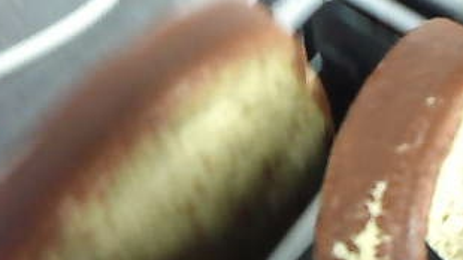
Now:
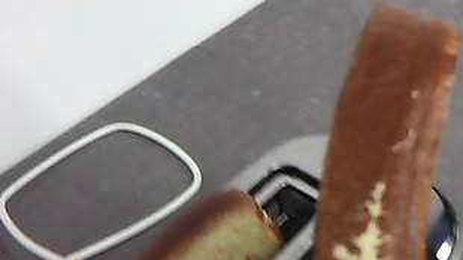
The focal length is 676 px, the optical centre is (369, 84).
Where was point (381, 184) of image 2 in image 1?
moved
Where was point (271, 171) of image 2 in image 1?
out of view
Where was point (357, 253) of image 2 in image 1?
moved
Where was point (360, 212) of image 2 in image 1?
moved
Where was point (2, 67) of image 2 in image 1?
out of view
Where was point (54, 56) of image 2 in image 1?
out of view
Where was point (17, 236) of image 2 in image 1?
out of view
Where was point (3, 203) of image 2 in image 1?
out of view
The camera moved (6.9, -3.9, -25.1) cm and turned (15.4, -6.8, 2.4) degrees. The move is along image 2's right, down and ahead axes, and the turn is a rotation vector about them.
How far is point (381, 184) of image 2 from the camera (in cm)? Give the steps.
Match in image 1: it moved, so can't triangulate
Estimated depth ≈ 8.3 cm
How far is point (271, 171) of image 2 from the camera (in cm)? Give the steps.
Match in image 1: out of view, so can't triangulate
Estimated depth ≈ 45.4 cm
